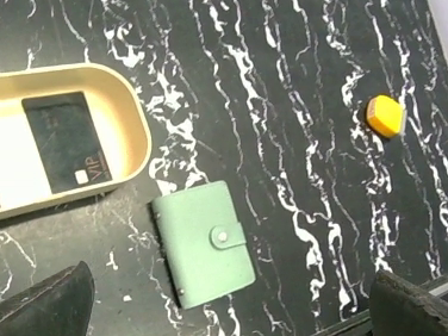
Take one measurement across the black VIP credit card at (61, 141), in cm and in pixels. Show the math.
Actual size ≈ 5.0 cm
Opposite edges: (39, 149), (95, 130)
Size in pixels = sqrt((95 - 39)^2 + (149 - 130)^2) = 59 px
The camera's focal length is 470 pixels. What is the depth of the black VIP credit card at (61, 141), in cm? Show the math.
Depth = focal length * actual size / size in pixels = 470 * 5.0 / 59 = 39.8 cm
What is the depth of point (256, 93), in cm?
51.8
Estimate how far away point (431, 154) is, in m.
0.66
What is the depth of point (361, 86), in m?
0.61
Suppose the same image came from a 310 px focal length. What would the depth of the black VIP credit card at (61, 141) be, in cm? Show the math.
Depth = focal length * actual size / size in pixels = 310 * 5.0 / 59 = 26.3 cm
